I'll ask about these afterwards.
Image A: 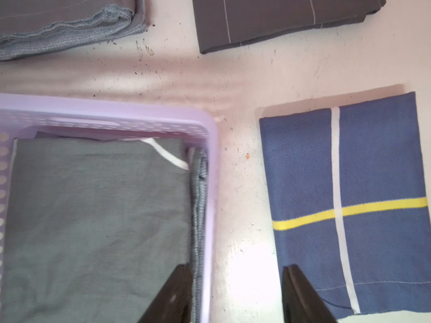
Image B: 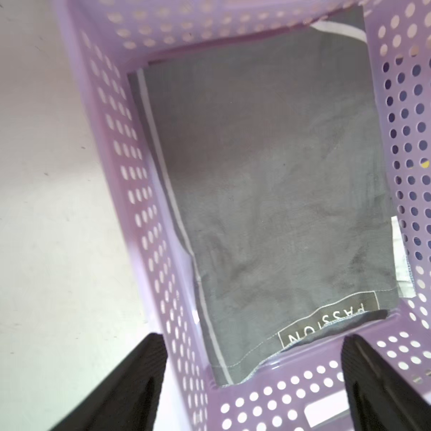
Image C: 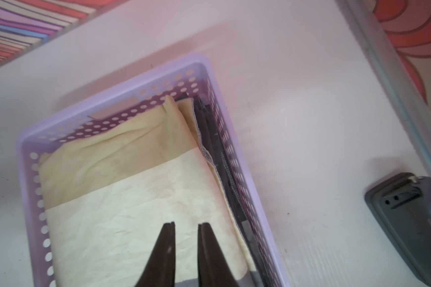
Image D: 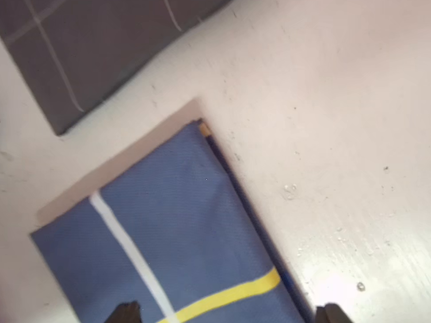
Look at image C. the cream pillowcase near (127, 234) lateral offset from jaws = Left: 6.7 cm
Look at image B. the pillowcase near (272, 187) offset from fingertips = Right: 1.8 cm, then up: 1.2 cm, then forward: 13.3 cm
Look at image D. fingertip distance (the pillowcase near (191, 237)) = 12.3 cm
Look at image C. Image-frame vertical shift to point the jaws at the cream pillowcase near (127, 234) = Down
